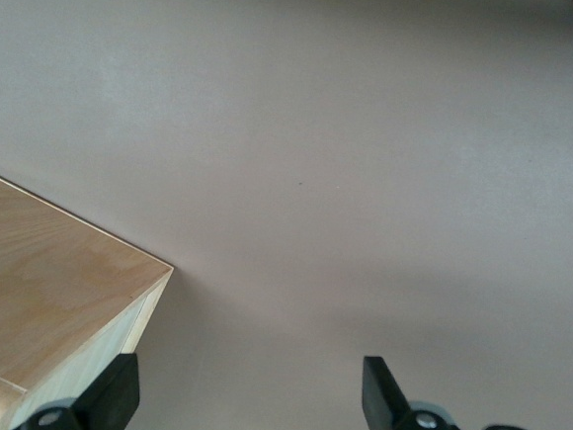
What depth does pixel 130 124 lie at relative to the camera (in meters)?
0.552

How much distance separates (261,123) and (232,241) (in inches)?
6.87

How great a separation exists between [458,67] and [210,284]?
0.454 metres

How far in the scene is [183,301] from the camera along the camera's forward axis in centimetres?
58.9

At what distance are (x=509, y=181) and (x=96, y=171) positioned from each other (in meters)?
0.578

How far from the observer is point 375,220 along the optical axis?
558 mm

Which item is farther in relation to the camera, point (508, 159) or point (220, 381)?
point (220, 381)

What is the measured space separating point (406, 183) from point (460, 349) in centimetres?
26.1

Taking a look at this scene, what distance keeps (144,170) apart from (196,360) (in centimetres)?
30.0

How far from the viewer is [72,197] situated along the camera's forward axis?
0.570 meters

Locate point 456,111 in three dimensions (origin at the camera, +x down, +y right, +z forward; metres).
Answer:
(-0.139, 0.227, 0.530)

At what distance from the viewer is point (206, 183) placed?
56.0 centimetres

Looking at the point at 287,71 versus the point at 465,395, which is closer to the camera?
the point at 287,71

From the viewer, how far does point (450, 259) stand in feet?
1.837

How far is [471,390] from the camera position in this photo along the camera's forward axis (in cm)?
59.2

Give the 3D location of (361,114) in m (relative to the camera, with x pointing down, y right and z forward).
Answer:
(-0.137, 0.101, 0.537)

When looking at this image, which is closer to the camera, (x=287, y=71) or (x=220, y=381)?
(x=287, y=71)

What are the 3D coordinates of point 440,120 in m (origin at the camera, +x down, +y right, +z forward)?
(-0.127, 0.206, 0.532)

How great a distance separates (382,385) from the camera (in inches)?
4.62

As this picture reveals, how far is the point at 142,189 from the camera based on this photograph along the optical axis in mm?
565

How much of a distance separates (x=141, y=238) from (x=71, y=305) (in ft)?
0.657
